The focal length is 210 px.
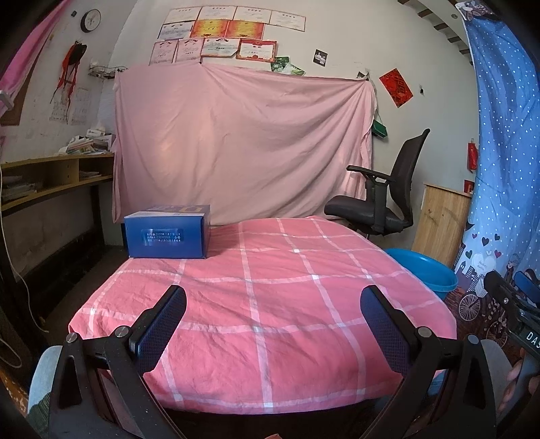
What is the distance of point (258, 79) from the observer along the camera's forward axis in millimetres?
1148

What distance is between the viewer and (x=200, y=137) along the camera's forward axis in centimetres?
120.2

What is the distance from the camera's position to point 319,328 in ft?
0.73

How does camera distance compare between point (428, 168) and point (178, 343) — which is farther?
point (428, 168)

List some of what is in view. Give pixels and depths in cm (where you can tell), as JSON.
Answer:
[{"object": "pink checked cloth", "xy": [270, 303], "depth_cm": 25.6}, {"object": "wooden shelf", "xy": [57, 176]}, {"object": "pink sheet", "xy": [236, 142], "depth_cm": 125.8}, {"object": "blue cardboard box", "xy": [167, 232], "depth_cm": 31.1}]

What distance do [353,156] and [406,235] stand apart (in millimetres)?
989

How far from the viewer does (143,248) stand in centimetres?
30.8

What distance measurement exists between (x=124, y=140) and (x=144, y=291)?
1321 mm

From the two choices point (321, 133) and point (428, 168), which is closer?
point (321, 133)

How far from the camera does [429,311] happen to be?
231mm

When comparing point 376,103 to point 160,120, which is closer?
point 160,120

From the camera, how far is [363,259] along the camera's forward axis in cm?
39.1

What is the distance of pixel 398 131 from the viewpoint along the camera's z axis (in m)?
1.43

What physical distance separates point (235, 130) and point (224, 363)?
1326 mm

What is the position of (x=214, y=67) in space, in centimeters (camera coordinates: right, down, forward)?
(-38.7, -110.5, 106.7)

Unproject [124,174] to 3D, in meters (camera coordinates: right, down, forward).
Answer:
(-0.973, -0.354, 1.088)

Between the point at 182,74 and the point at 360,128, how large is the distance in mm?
1341

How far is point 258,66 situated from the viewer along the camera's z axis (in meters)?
1.13
